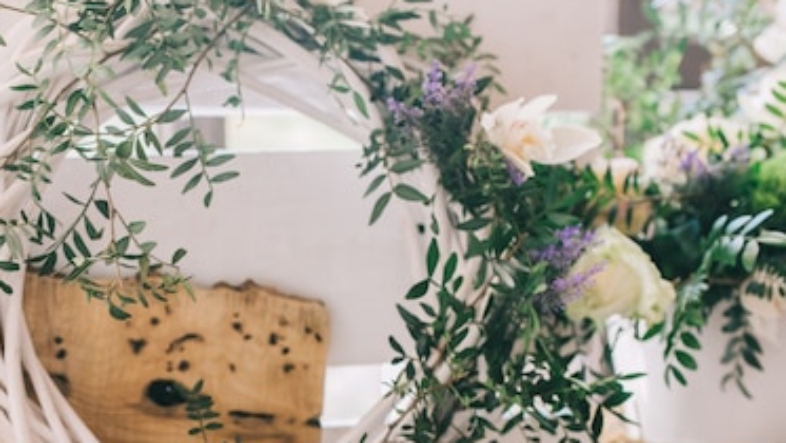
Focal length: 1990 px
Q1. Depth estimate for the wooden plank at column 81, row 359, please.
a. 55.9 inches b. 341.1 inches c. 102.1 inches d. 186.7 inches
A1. a

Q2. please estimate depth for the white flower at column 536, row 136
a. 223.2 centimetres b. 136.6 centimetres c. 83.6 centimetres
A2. b

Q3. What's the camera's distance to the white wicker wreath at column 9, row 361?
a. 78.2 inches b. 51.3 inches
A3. b

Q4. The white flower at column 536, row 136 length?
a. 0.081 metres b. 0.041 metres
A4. a

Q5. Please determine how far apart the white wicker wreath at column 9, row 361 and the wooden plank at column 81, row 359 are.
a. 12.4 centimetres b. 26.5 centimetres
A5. a

